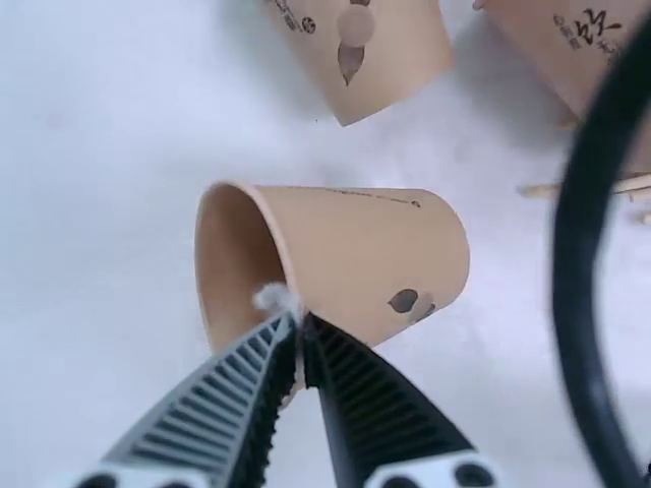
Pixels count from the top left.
Between point 399,78 and point 395,171, the one closer to the camera is point 399,78.
Of the two, point 60,330 and point 385,232, the farther is point 60,330.
Between point 395,171 and point 345,57, the distance is 0.082 meters.
The straight-line distance between point 60,330 and point 385,232 is 0.235 meters.
From point 497,425 to point 399,78 it is 0.211 meters.
The z-distance from the camera to point 497,425 is 0.273 meters.
Point 520,352 appears at a camera distance of 0.255 meters.
Point 345,57 is at a depth of 0.170 meters.
